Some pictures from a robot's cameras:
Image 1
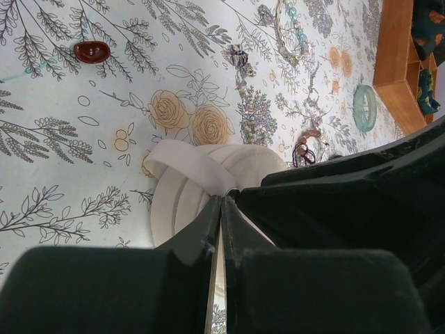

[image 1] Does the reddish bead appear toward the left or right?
left
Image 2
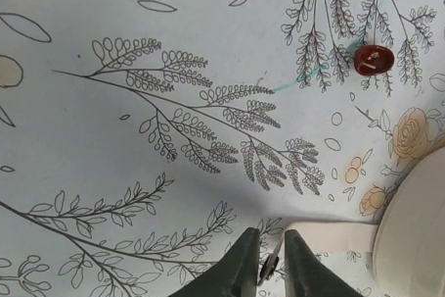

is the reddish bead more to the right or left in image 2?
right
